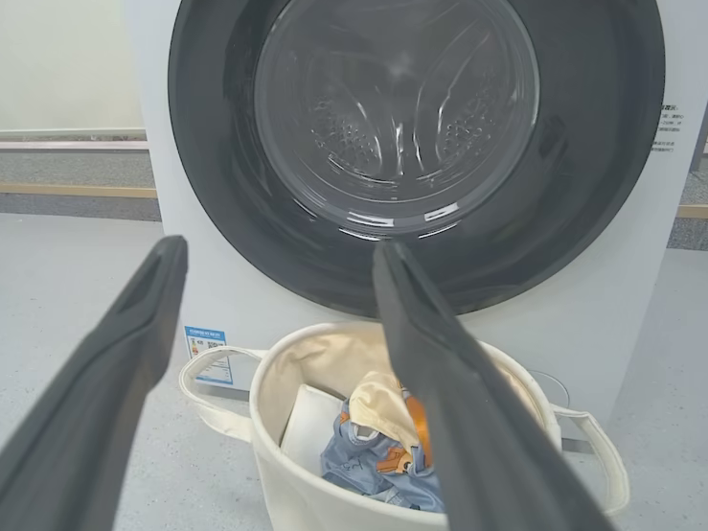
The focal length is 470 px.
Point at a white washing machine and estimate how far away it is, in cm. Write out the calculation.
Pixel: (427, 32)
Opposite edges: (149, 142), (695, 142)
Size in pixels = 695 − 149 = 546 px
Real size ≈ 60.5 cm
Depth = focal length × real size / size in pixels = 470 × 60.5 / 546 = 52.1 cm
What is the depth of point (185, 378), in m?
0.61
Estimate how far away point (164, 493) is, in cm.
65.2
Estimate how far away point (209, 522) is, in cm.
60.8
